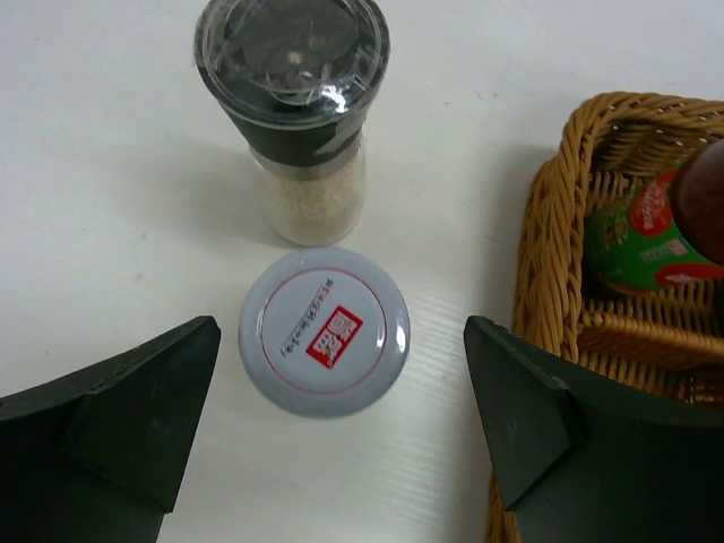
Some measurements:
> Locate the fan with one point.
Can't see any fan
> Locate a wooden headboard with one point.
No wooden headboard visible
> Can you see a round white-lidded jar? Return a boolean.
True
